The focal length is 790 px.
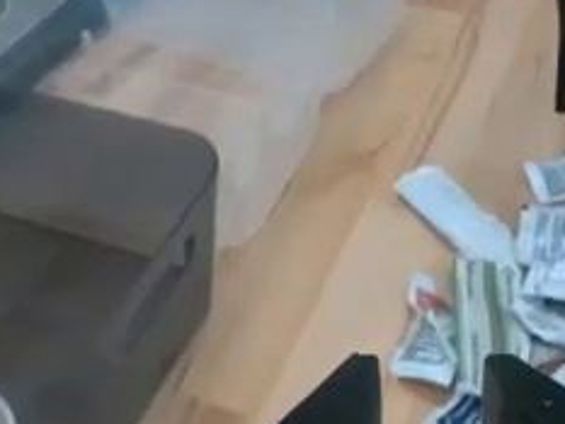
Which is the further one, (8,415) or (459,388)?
(459,388)

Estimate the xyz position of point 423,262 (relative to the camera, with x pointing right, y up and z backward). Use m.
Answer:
(0.073, -0.026, -0.400)

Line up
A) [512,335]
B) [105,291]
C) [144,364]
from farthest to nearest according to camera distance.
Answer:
[105,291] > [512,335] > [144,364]

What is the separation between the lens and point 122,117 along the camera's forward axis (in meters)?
0.356

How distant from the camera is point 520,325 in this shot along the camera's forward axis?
357 mm

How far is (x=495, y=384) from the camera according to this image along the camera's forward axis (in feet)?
0.312

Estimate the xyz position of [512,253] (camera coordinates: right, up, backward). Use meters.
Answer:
(0.121, -0.021, -0.400)

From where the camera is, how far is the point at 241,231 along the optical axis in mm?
412

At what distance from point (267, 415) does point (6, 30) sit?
29.0cm

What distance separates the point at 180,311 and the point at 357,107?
0.700 ft

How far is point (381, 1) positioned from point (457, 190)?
15.2 cm

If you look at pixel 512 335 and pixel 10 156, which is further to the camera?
pixel 10 156

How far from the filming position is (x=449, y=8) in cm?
59.1

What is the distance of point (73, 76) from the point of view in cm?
52.5

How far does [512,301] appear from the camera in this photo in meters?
0.370

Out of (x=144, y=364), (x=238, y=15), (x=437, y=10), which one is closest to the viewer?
(x=144, y=364)

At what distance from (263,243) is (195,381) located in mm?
91

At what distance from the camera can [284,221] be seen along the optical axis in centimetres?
42.7

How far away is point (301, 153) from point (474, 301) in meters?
0.143

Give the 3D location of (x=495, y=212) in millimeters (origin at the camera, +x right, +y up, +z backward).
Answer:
(119, 0, -427)

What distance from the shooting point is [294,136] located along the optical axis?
449mm

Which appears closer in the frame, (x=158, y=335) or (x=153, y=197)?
(x=158, y=335)

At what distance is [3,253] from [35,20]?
16.8 centimetres
